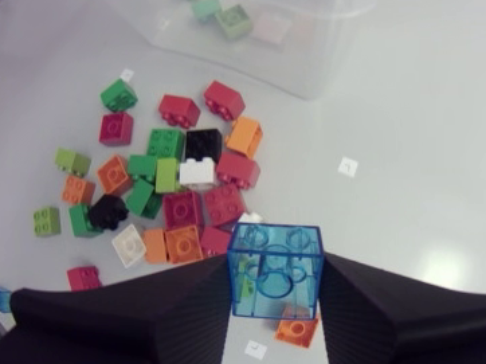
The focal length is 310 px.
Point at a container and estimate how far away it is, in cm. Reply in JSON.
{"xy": [257, 12], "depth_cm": 17.4}
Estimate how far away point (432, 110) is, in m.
0.290
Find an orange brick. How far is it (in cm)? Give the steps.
Position in the image: (245, 139)
Edge pixels: (238, 151), (252, 119)
Size in the image = √((252 − 238)² + (151 − 119)²) = 35 px
Actual size ≈ 3.1 cm
Depth = focal length × actual size ÷ size in the image = 310 × 3.1 ÷ 35 = 27.5 cm
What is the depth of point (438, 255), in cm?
26.0
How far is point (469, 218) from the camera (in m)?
0.264
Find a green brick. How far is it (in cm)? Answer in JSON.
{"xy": [47, 227], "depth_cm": 27.5}
